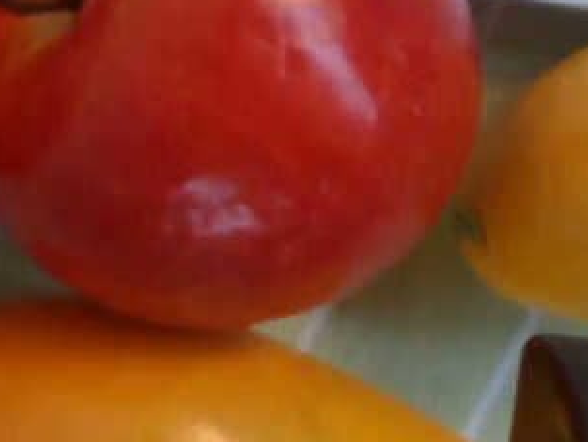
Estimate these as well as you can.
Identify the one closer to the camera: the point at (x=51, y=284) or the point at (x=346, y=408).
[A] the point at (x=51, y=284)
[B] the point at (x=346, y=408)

B

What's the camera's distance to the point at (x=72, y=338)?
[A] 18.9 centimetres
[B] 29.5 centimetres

A

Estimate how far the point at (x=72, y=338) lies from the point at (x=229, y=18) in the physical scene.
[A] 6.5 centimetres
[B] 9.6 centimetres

A

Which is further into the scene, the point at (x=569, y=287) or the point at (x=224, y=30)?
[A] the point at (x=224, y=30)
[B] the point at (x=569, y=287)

B

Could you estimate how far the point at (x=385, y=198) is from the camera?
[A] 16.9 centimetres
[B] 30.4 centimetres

A

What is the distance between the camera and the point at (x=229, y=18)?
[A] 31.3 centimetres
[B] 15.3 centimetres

B

